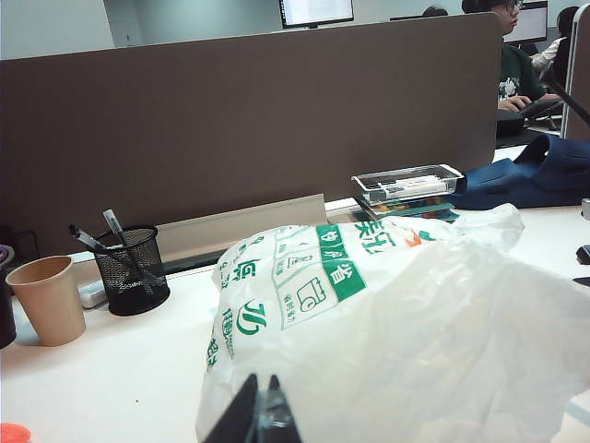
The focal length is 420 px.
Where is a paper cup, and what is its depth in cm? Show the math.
Pixel: (49, 297)
Edges: (36, 261), (64, 344)
Apparent span = sqrt((64 - 36)^2 + (344 - 261)^2) = 88 px
Physical span ≈ 11.0 cm
Distance from the camera = focal length * physical span / apparent span = 420 * 11.0 / 88 = 52.5 cm
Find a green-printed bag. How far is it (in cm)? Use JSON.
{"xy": [396, 323], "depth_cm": 27.1}
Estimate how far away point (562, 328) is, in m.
0.24
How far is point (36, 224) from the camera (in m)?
0.70
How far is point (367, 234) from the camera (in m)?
0.37
